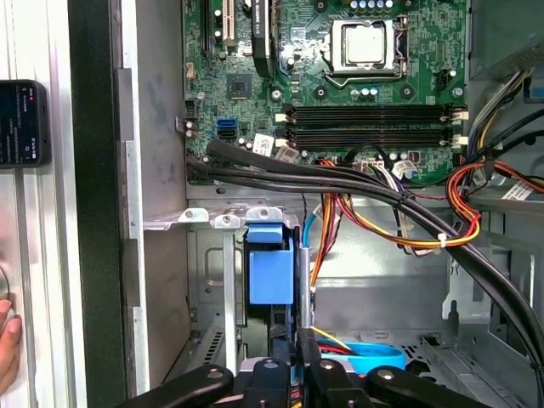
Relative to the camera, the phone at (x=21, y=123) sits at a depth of 31 centimetres.
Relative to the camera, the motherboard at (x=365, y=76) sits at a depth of 29 centimetres.
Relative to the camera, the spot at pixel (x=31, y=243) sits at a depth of 33 centimetres.
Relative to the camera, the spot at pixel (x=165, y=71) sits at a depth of 26 centimetres.
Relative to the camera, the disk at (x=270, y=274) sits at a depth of 17 centimetres.
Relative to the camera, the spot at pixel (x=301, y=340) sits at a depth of 14 centimetres.
